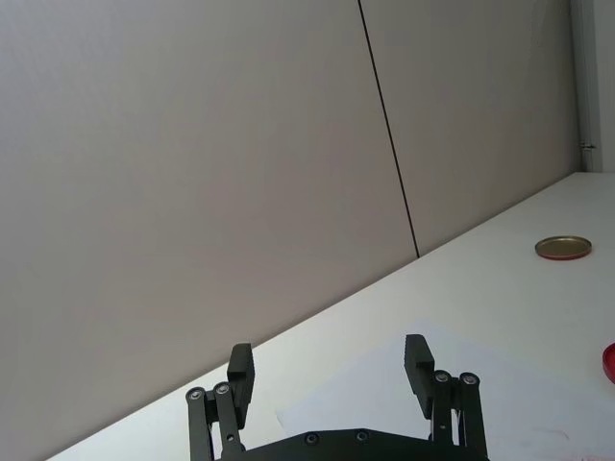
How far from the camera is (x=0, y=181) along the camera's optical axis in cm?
34.9

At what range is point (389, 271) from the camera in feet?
1.939

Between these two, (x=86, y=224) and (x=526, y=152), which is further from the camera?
(x=526, y=152)

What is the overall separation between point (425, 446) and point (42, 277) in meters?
0.395

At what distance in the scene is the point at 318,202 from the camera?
0.516 meters

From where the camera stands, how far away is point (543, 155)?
74.5cm

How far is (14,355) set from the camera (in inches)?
14.55

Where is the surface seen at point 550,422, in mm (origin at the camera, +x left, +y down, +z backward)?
(-178, 146, -277)

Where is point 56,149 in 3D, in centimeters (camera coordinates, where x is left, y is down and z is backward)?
(24.7, -7.4, -36.7)

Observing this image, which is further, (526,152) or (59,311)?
(526,152)

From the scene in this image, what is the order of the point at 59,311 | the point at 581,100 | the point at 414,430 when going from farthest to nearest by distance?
the point at 581,100 → the point at 59,311 → the point at 414,430

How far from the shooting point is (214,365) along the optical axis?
47.0cm

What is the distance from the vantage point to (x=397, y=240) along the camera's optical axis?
23.29 inches

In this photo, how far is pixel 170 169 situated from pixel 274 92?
15.8 cm

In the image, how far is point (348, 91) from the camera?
0.518 metres

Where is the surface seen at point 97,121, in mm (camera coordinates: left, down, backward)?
(214, -105, -381)

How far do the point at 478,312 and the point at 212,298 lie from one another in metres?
0.312

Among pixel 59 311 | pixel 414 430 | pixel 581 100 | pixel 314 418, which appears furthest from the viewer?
pixel 581 100

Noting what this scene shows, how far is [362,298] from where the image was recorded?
21.13 inches

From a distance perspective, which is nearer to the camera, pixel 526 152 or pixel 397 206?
pixel 397 206

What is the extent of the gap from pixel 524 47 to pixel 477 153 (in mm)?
222

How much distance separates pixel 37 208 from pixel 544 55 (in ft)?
2.773

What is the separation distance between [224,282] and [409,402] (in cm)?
25.0
